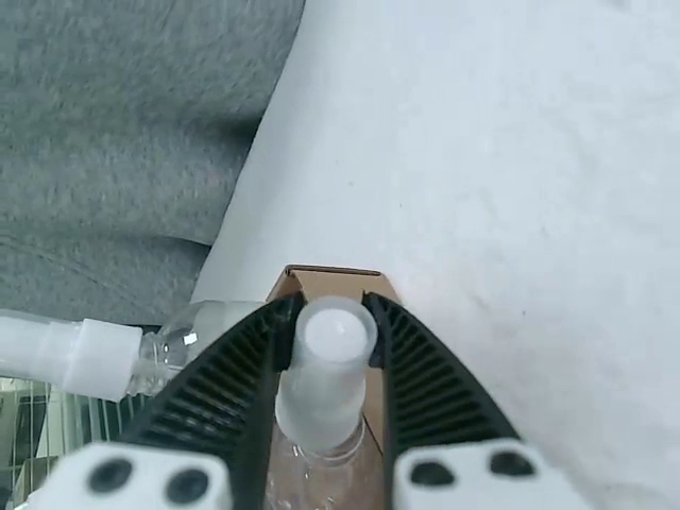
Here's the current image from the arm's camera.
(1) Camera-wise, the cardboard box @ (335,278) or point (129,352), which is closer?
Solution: Point (129,352).
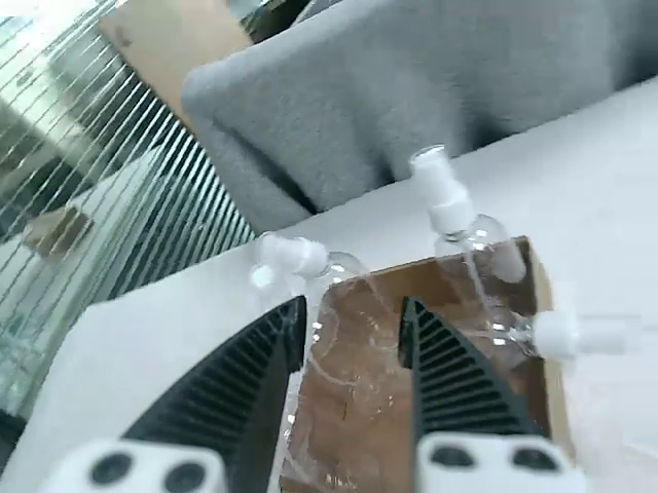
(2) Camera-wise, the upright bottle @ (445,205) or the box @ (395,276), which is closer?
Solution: The upright bottle.
